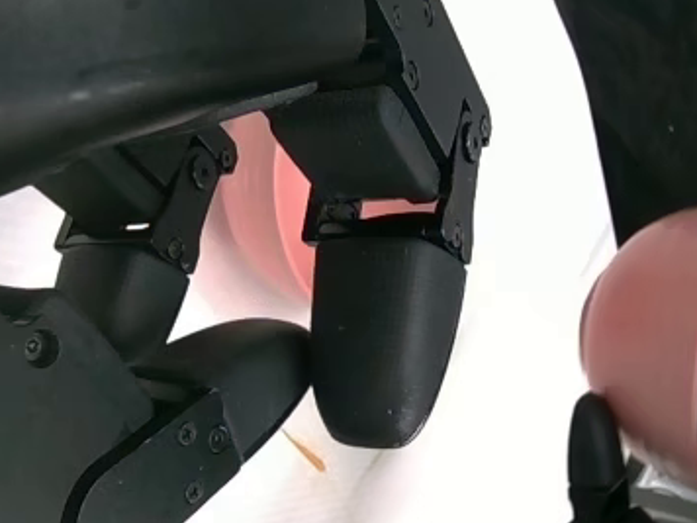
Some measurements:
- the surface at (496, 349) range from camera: 0.528 m
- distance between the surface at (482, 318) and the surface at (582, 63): 0.440 m
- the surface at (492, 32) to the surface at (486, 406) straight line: 0.247 m
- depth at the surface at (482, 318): 0.510 m
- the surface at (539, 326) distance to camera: 0.580 m
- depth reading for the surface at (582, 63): 0.830 m
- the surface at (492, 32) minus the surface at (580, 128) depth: -0.124 m
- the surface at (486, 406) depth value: 0.524 m
